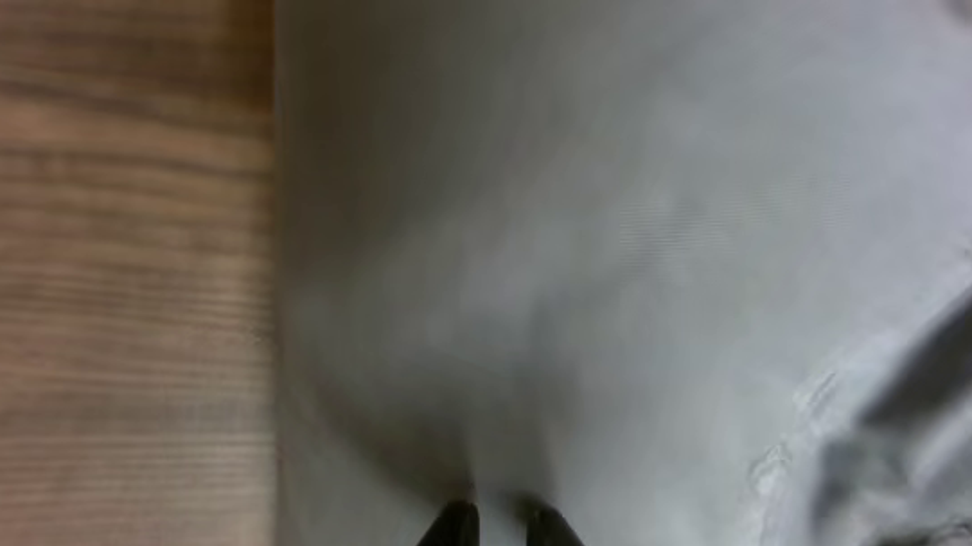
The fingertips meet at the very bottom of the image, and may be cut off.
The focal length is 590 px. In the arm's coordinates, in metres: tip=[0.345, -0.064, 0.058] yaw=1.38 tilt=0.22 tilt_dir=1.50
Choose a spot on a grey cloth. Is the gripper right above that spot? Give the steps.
Grey cloth: pixel (654, 209)
Where the gripper would land: (447, 348)
Error right in the picture ≈ 0.055 m
Error up in the picture ≈ 0.035 m
Picture right, in the arm's axes = (cos(yaw), sin(yaw)) = (cos(1.38), sin(1.38)) = (0.190, 0.982)
Picture up, in the arm's axes = (-sin(yaw), cos(yaw)) = (-0.982, 0.190)
Move = error right × picture right + error up × picture up = 0.055 × (0.190, 0.982) + 0.035 × (-0.982, 0.190) = (-0.024, 0.061) m
Goal = tip + move = (0.345, -0.064) + (-0.024, 0.061) = (0.321, -0.003) m
Distance to move = √((-0.024)² + 0.061²) = 0.066 m
Lined up (within 0.02 m)? 0.066 ≥ 0.02, so no
